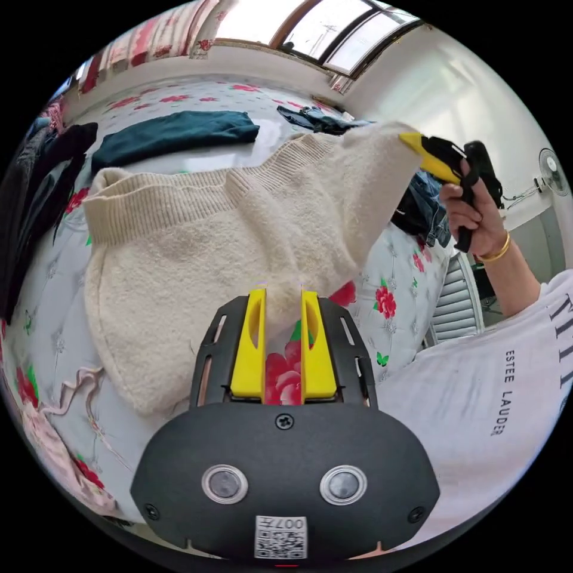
- less depth (point x=289, y=399 vs point x=403, y=303): Point x=289, y=399
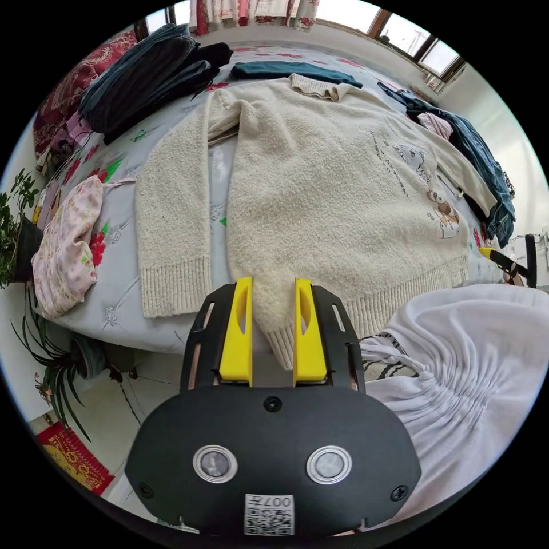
- less depth (point x=156, y=281 vs point x=241, y=338): Point x=241, y=338
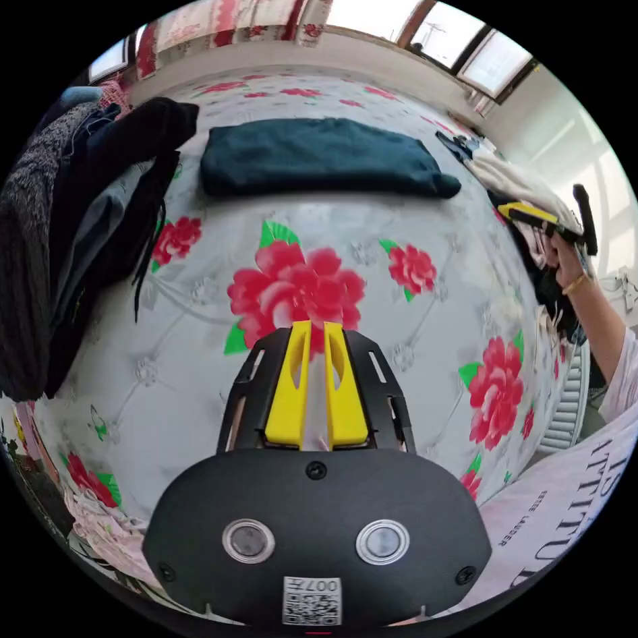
- less depth (point x=222, y=307 vs point x=440, y=254): Point x=222, y=307
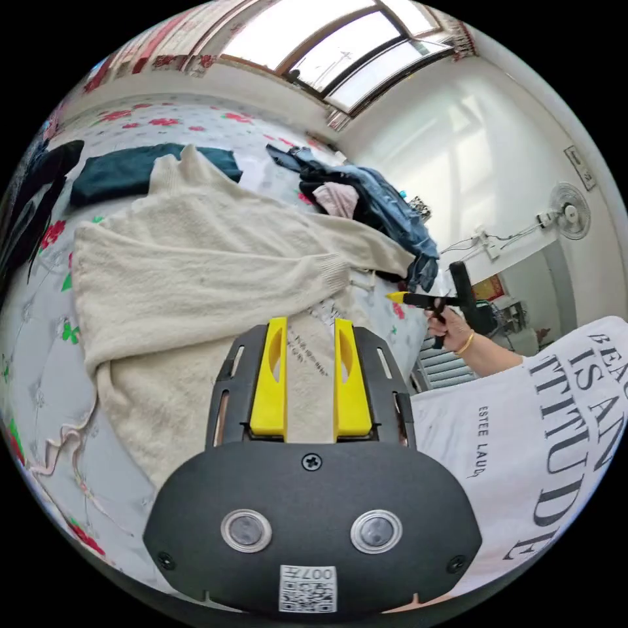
- less depth (point x=429, y=195 vs point x=267, y=217): Point x=267, y=217
